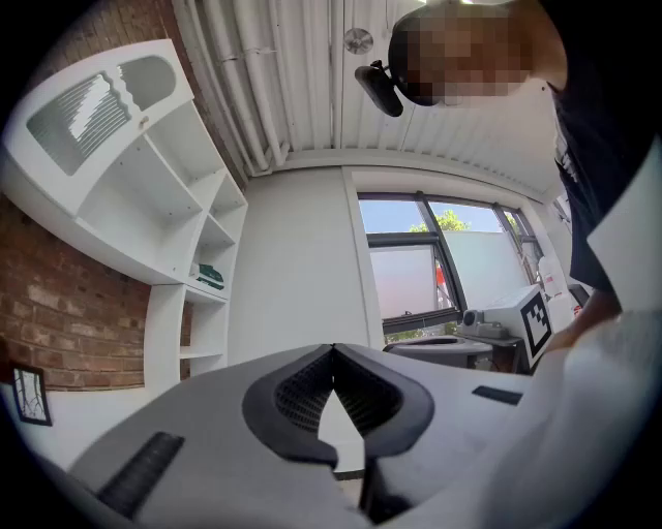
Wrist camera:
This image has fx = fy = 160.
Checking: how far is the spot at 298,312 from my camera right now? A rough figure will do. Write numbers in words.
One hundred one centimetres
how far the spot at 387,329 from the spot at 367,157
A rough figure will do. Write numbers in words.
One hundred eighty-three centimetres
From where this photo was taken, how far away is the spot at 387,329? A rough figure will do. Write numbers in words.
One hundred eighteen centimetres
